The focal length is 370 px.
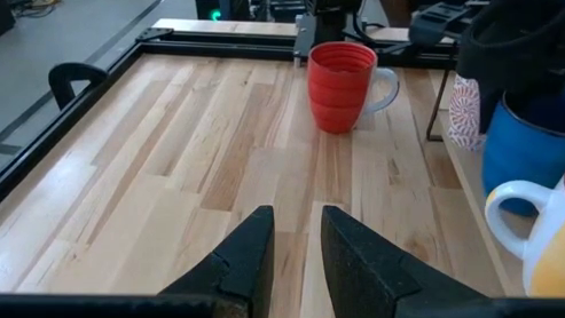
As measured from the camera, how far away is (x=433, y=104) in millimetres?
582

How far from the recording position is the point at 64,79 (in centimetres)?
59.6

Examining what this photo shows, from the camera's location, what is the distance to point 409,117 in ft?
1.831

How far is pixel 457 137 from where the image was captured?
0.429 metres

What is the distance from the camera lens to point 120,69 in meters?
0.653

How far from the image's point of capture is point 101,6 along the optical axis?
3.507 meters

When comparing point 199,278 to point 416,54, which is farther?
point 416,54

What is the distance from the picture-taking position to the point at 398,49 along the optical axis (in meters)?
0.670

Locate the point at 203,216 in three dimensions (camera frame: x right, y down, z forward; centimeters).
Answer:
(-8.8, 6.4, 41.0)

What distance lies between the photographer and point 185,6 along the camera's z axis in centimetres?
348.5

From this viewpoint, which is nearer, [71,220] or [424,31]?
[424,31]

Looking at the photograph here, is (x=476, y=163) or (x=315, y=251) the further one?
(x=476, y=163)

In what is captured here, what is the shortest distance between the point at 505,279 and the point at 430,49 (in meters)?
0.478

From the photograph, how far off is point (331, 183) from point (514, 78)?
221 millimetres

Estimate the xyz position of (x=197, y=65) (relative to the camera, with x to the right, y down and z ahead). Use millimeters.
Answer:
(-159, -174, 685)

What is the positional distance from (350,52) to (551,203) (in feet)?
1.011

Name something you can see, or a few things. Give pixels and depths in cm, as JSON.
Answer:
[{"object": "blue mug", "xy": [552, 137], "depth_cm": 28.4}]

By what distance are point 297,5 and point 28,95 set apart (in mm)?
1809
